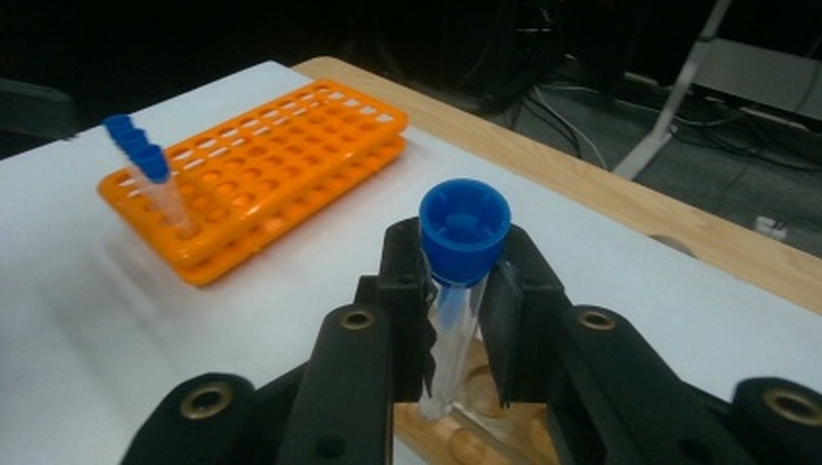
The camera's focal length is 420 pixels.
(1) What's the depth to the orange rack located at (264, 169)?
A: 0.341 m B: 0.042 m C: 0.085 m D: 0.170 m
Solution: A: 0.341 m
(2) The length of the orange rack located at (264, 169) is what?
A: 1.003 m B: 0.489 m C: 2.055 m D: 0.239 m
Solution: D: 0.239 m
